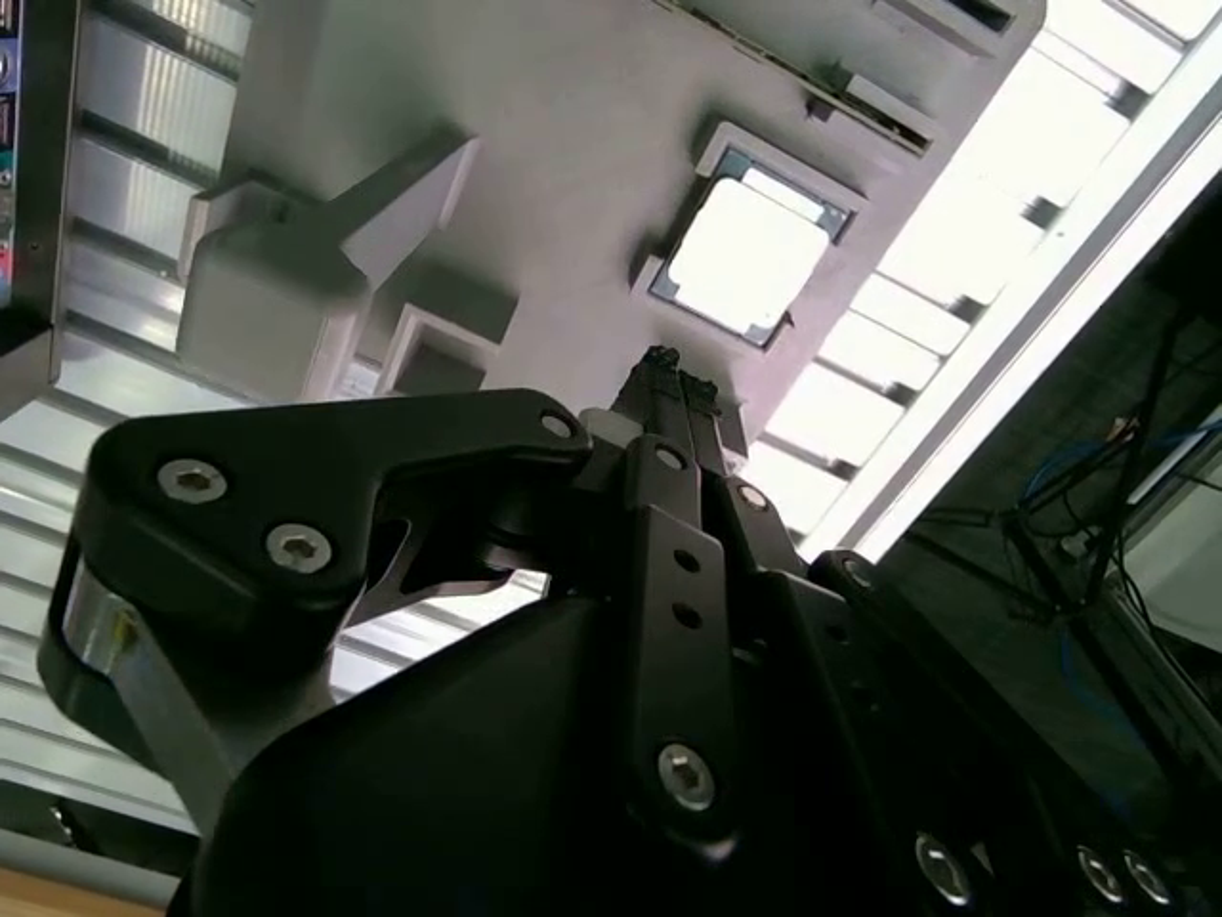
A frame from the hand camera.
| the cpu width, estimated (cm) | 4.4 |
| camera range to the cpu (cm) | 25.0 |
